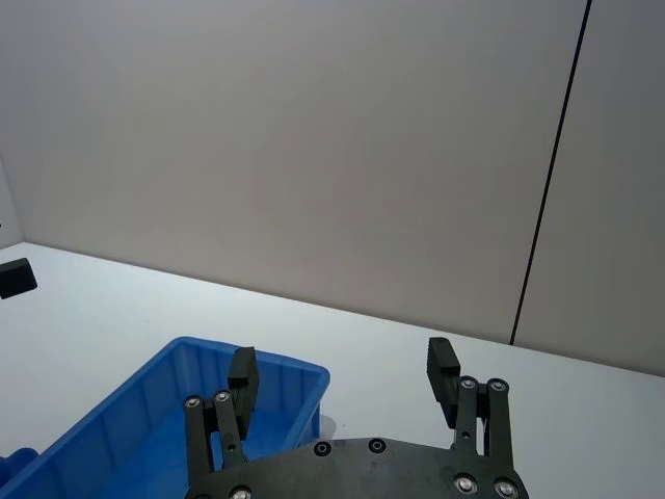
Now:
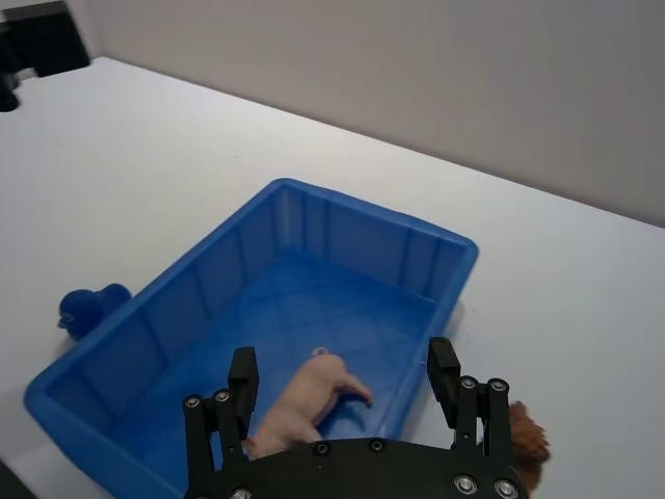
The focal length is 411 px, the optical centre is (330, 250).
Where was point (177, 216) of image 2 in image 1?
[86, 380]
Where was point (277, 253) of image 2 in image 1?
[178, 400]
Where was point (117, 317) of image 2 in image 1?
[29, 471]
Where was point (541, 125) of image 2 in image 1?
[384, 274]
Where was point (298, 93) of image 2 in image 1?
[200, 262]
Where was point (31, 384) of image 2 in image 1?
out of view
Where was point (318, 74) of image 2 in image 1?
[215, 247]
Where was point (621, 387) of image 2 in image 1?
hidden
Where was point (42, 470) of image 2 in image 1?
out of view
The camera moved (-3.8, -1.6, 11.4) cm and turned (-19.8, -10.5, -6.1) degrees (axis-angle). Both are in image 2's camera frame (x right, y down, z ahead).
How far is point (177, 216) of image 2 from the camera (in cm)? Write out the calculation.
Same point in image 1: (86, 380)
Lens distortion: small
Corrected for the turn = (86, 380) rotated by (19.8, 10.5, 6.1) degrees = (182, 210)
Parallax in y = 210 - 216 = -6 px, too small to triangulate
Estimated depth ≈ 43.4 cm
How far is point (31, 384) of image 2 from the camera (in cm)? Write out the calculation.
Same point in image 1: out of view, so can't triangulate
Estimated depth ≈ 21.2 cm
